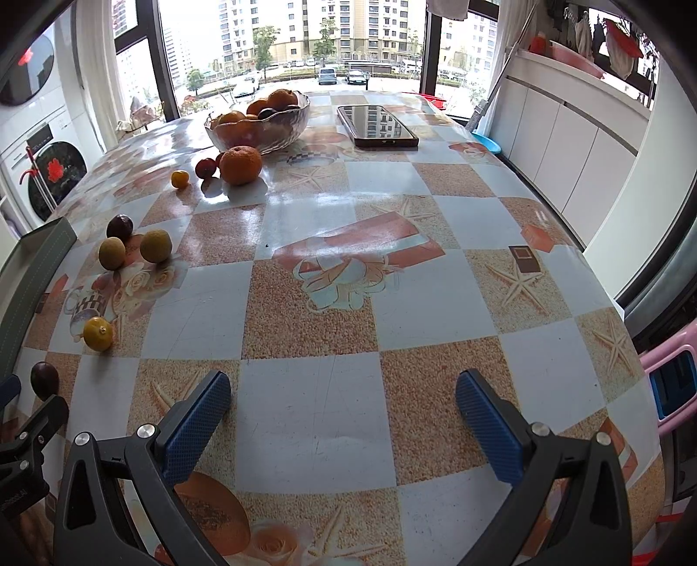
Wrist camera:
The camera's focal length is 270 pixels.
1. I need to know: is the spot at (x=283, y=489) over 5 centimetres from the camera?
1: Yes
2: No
1: Yes
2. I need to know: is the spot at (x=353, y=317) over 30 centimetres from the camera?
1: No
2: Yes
1: No
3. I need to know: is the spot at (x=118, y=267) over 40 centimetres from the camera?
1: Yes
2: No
2: No
